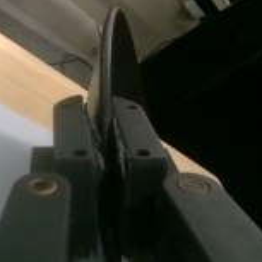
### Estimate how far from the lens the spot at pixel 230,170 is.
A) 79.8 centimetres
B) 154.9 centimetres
B) 154.9 centimetres

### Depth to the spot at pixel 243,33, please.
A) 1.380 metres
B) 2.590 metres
A) 1.380 metres

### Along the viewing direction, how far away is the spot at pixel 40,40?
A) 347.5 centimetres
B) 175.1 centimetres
B) 175.1 centimetres

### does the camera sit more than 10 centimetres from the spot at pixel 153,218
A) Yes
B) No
B) No

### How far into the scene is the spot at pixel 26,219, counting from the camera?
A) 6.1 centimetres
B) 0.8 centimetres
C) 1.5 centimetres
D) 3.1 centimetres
A) 6.1 centimetres

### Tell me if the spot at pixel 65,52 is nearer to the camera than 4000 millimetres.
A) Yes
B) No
A) Yes

